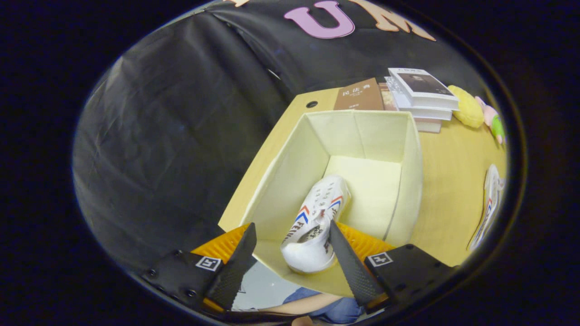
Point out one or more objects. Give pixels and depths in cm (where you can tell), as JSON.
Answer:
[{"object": "plush toy", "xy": [469, 106]}, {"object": "table", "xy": [453, 181]}, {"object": "box", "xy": [410, 181], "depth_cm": 16.1}]

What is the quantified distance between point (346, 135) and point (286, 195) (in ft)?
0.573

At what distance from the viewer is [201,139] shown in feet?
1.998

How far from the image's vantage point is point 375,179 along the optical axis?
10.98 inches

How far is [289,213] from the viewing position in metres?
0.265

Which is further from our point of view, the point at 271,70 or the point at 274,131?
the point at 271,70

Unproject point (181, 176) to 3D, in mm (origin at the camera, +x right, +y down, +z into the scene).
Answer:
(-528, 43, 553)

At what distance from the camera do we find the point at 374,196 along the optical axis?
260 mm

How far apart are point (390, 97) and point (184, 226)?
1097 millimetres

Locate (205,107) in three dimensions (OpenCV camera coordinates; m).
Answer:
(-0.437, -0.351, 0.580)

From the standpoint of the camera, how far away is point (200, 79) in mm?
492

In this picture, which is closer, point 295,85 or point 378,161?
point 378,161

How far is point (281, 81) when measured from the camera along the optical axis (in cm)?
84.8

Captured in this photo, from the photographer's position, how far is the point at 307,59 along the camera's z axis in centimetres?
62.4

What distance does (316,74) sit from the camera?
0.713 meters

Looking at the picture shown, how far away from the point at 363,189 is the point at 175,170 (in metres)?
0.737

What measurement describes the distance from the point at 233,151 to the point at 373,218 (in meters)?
0.743

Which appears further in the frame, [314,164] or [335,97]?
[335,97]
